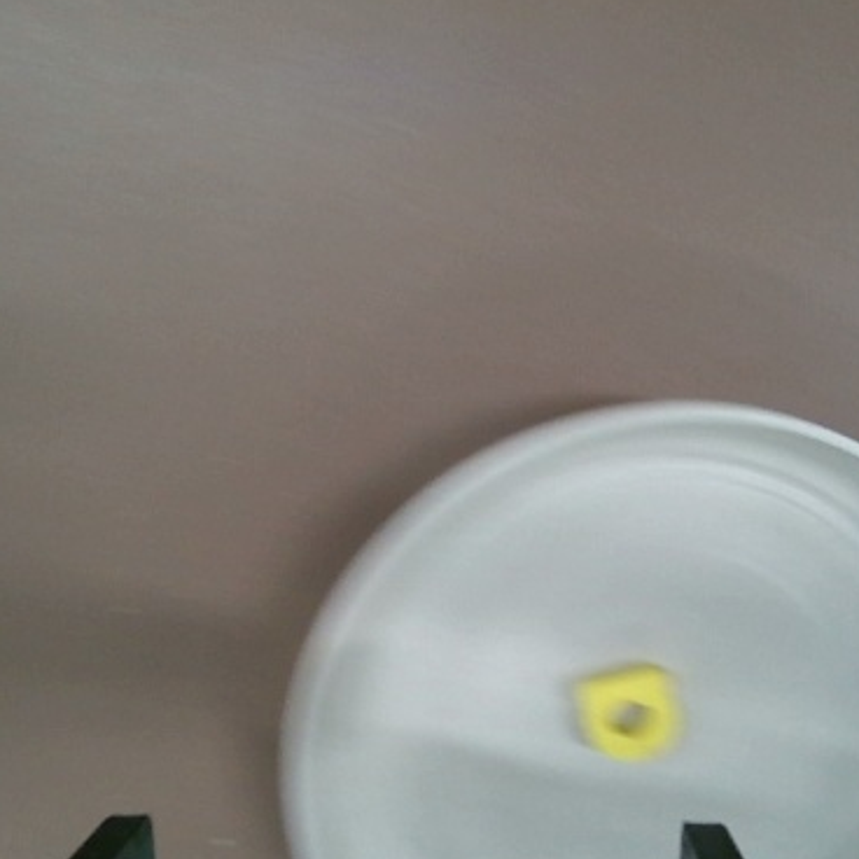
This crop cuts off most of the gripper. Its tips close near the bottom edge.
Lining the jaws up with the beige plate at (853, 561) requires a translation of 11 centimeters to the right and 4 centimeters up.
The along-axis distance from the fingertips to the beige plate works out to 8 centimeters.
